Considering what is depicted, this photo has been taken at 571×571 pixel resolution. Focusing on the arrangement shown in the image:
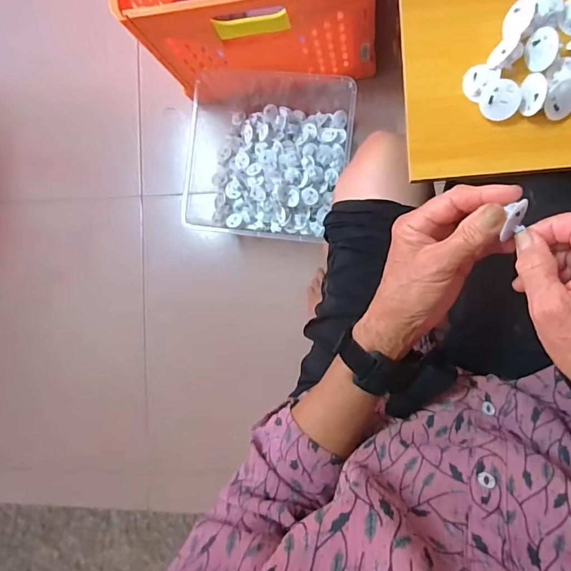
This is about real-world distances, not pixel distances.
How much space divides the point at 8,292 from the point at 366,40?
1.123 meters

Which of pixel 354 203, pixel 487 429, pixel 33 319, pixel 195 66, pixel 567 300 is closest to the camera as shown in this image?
pixel 567 300

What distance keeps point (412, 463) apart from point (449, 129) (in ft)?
0.945

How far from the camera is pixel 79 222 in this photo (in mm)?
1314

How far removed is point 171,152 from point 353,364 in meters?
0.891

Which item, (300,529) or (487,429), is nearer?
(300,529)

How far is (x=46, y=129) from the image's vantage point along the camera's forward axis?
1.208 metres

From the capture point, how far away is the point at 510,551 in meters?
0.251

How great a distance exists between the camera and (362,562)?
23.8 cm

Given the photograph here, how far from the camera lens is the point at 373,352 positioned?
13.44 inches

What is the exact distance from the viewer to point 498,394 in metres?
0.375

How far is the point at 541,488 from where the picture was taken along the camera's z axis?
0.947ft

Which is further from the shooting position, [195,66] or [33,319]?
[33,319]

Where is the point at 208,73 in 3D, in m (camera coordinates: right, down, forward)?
(-0.141, -0.403, 0.829)

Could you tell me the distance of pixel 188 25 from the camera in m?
0.700

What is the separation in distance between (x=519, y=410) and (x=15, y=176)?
130.6 centimetres

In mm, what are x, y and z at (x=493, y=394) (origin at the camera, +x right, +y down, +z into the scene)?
(194, 102, 376)

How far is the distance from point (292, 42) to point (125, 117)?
76.4cm

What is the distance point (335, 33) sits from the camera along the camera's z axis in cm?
70.9

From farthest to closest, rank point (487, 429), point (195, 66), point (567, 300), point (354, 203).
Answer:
point (195, 66) → point (354, 203) → point (487, 429) → point (567, 300)

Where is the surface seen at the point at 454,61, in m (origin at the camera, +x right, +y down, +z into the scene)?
(0.154, -0.203, 0.370)

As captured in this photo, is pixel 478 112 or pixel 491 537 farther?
pixel 478 112

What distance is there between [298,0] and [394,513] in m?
0.708
